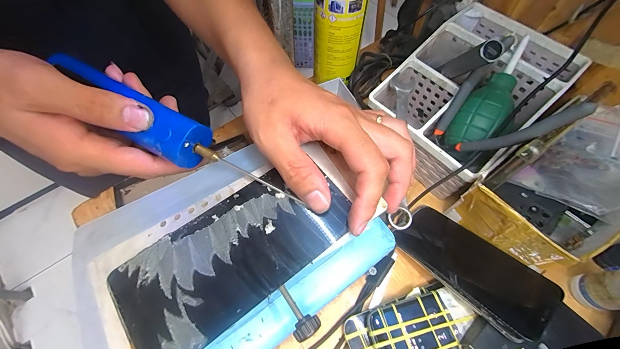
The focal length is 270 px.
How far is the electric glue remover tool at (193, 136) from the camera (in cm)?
19.8
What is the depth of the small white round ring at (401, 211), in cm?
25.5
